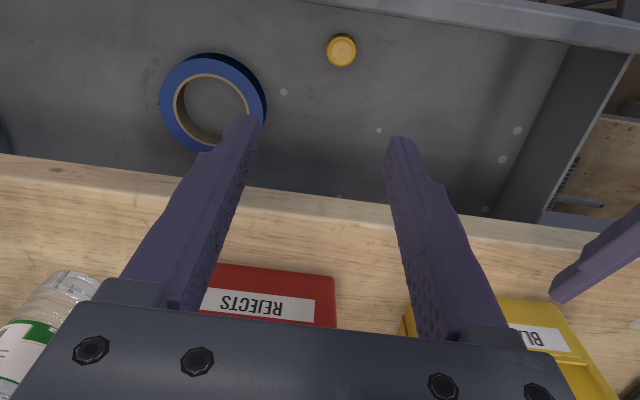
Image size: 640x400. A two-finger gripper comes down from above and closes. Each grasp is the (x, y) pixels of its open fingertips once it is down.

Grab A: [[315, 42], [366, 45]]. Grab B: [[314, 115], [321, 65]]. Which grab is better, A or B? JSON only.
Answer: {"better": "A", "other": "misses"}

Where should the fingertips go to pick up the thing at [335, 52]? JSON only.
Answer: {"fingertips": [[316, 50], [365, 45]]}

